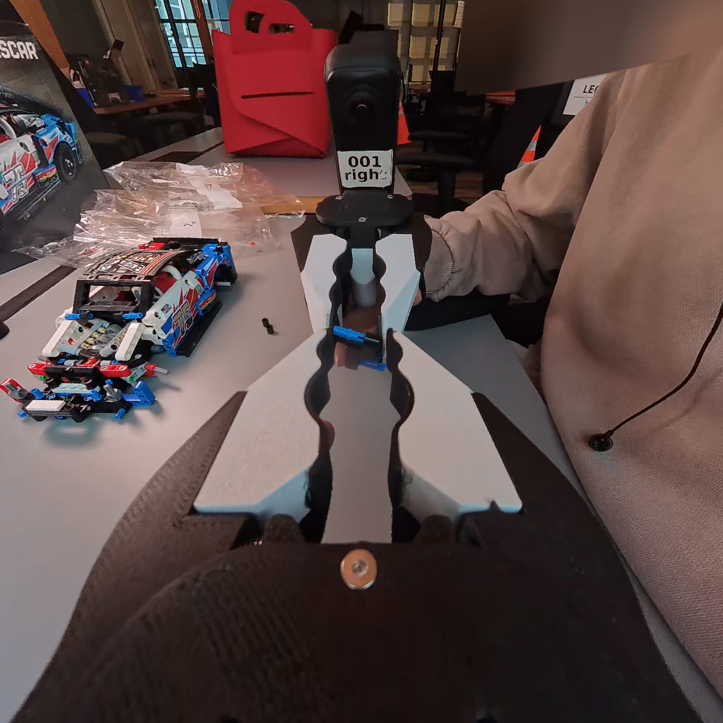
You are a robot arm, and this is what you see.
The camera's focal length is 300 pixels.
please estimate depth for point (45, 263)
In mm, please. 469 mm
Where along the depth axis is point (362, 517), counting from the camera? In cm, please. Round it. 20 cm
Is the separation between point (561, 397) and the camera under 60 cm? Yes
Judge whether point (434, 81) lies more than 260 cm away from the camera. Yes
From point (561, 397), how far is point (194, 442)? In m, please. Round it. 0.28 m
